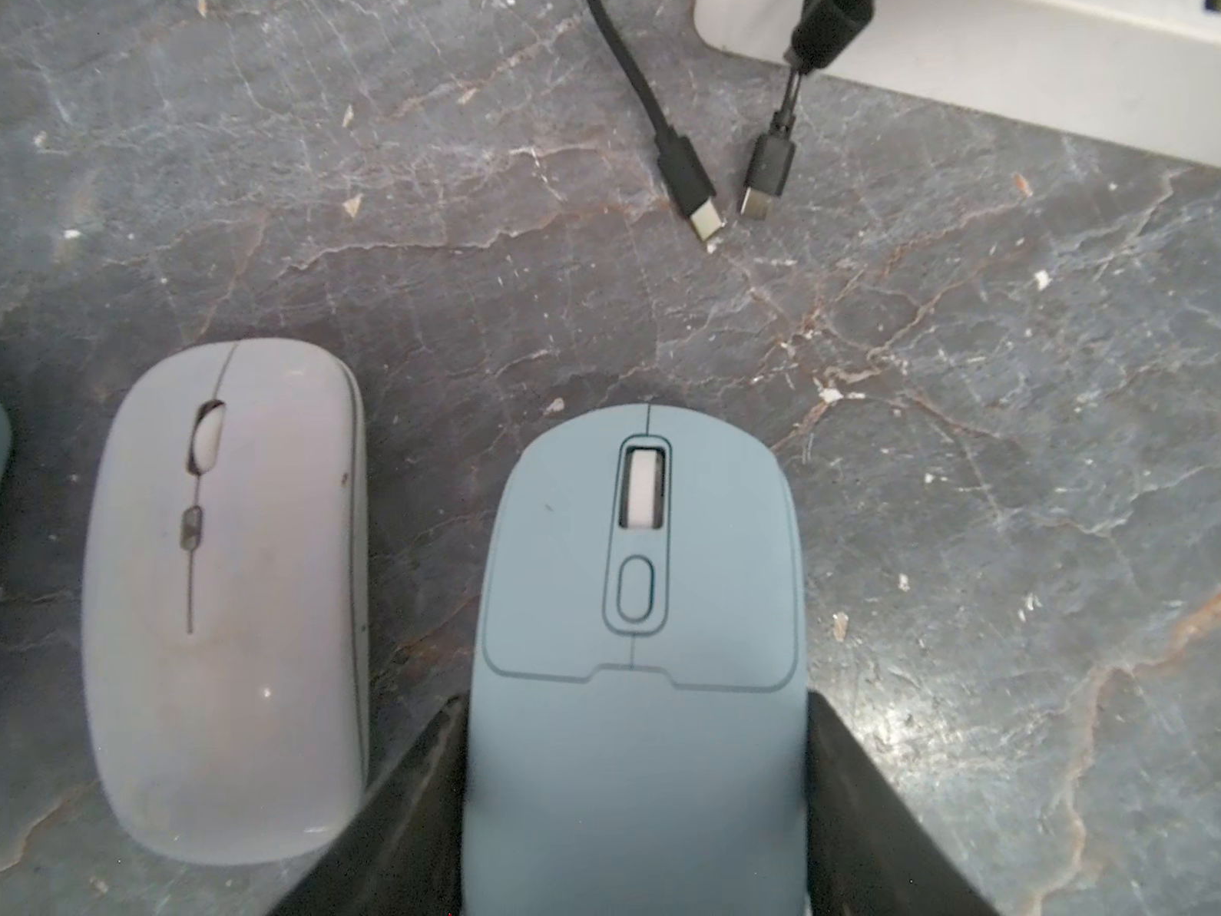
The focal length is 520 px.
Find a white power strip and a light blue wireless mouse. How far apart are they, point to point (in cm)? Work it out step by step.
White power strip: pixel (1204, 79), depth ≈ 11.7 cm
Light blue wireless mouse: pixel (693, 546), depth ≈ 9.3 cm
Gap across the image ≈ 15.3 cm
Depth gap = 11.7 - 9.3 = 2.4 cm
Straight-line distance = √(gap across the image² + depth gap²) = √(15.3² + 2.4²) = 15.5 cm
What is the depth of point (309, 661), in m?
0.104
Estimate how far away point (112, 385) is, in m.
0.133
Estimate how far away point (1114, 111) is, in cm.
12.9
